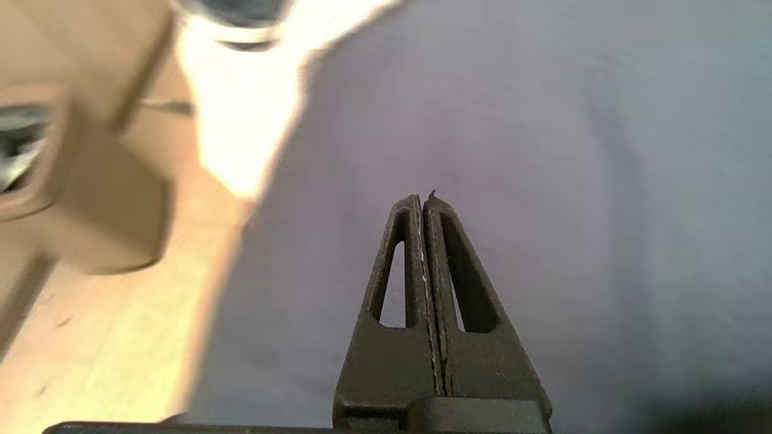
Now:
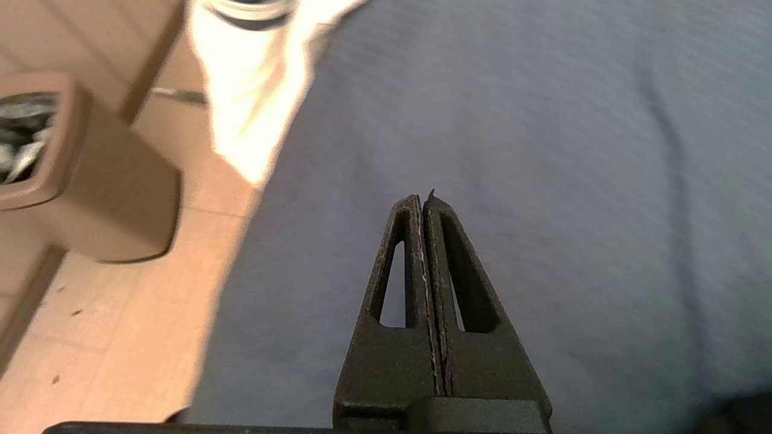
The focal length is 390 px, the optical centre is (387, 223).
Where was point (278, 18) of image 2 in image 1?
[267, 41]
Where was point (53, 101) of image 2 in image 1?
[45, 113]
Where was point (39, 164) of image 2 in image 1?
[31, 175]
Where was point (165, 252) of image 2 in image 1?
[153, 262]
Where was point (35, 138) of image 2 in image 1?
[24, 150]
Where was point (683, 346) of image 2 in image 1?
[635, 351]
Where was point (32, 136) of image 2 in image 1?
[21, 147]
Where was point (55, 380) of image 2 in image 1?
[42, 390]
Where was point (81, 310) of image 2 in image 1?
[67, 321]
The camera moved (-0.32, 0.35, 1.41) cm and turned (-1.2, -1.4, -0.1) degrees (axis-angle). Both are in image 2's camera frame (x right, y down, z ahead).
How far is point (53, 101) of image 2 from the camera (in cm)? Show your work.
Same point in image 1: (45, 113)
Lens distortion: small
Without the rotation = (45, 113) rotated by (1.2, 1.4, 0.1) degrees = (60, 106)
Shift in x = 60 - 53 = 7 px, too small to triangulate
Estimated depth ≈ 68.3 cm
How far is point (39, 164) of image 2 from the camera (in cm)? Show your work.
Same point in image 1: (31, 175)
Lens distortion: small
Without the rotation = (31, 175) rotated by (1.2, 1.4, 0.1) degrees = (47, 167)
Shift in x = 47 - 39 = 8 px, too small to triangulate
Estimated depth ≈ 61.2 cm
